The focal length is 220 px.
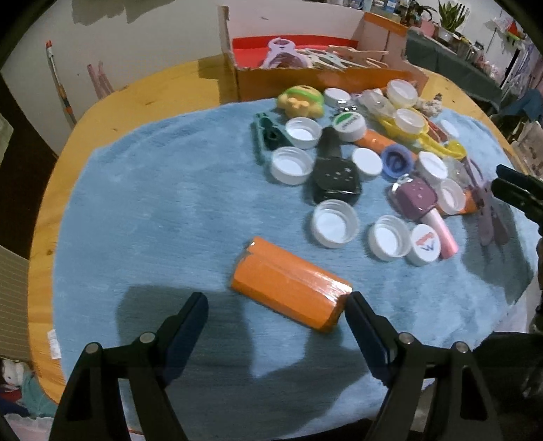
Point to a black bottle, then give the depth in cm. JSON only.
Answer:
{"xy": [333, 177], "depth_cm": 14.4}

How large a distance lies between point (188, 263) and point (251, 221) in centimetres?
5.3

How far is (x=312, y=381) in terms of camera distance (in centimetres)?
10.2

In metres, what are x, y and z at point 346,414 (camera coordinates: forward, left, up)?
(0.089, -0.048, -0.122)

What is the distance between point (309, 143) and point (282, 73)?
0.090m

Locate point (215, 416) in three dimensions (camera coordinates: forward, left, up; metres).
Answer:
(0.090, 0.037, -0.123)

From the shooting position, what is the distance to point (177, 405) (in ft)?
0.304

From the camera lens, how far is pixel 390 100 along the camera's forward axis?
19.8 cm

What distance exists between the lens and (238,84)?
194 mm

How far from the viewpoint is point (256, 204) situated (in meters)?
0.157

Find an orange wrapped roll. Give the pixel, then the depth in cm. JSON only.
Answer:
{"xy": [289, 287], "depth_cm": 11.7}

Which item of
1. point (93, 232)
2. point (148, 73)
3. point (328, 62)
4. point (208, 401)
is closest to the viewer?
point (208, 401)

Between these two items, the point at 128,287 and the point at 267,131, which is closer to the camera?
the point at 128,287

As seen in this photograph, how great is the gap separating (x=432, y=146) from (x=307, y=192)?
15.9 centimetres

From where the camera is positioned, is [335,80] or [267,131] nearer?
[267,131]

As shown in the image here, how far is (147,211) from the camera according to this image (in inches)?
6.21

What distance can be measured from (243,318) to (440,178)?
210mm

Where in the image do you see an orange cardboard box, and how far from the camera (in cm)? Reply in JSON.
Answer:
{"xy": [320, 80], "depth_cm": 20.0}

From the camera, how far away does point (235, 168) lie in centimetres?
17.3

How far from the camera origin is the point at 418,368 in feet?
0.153
